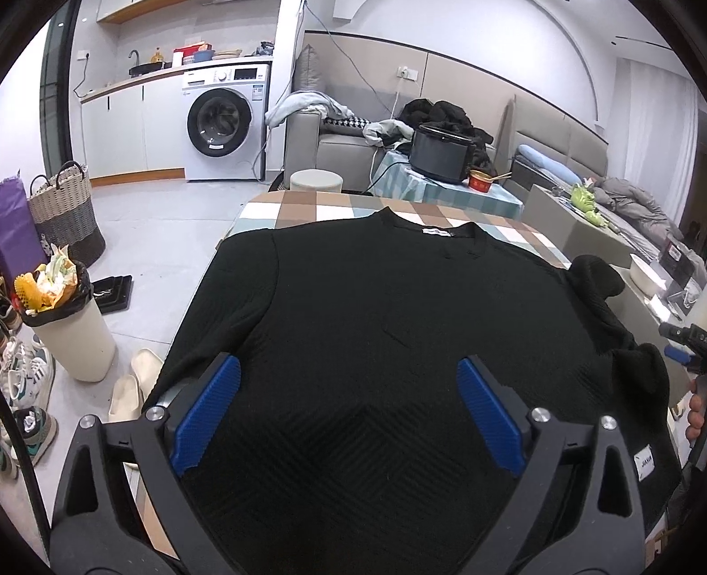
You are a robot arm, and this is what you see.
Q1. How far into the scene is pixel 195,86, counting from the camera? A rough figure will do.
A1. about 128 centimeters

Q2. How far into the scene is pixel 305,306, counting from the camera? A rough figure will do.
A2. about 27 centimeters

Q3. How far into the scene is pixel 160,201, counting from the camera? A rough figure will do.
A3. about 146 centimeters

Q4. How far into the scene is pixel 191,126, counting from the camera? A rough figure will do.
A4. about 143 centimeters

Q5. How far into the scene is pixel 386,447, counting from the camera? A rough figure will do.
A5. about 17 centimeters

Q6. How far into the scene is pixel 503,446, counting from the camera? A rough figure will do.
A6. about 7 centimeters

